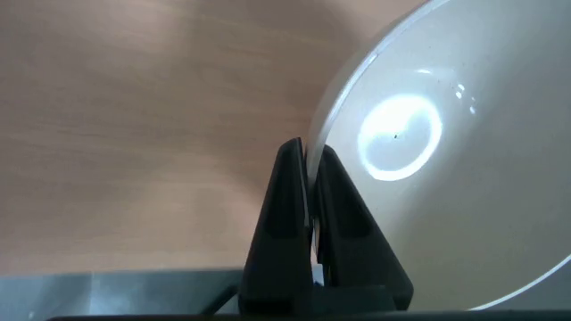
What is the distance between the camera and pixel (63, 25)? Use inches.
The distance from the camera to pixel (63, 25) is 5 in.
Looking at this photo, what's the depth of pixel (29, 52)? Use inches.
From the lens, pixel (29, 52) is about 5 in away.
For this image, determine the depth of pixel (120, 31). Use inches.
Pixel (120, 31) sits 5 in from the camera.
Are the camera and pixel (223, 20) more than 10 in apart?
No.
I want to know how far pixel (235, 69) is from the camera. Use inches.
From the lens, pixel (235, 69) is about 6 in away.
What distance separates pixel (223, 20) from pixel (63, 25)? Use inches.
The vector from pixel (223, 20) to pixel (63, 25) has a length of 3 in.
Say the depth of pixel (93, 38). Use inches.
Pixel (93, 38) is at a depth of 5 in.
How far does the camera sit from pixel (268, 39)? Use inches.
The photo places pixel (268, 39) at a depth of 6 in.
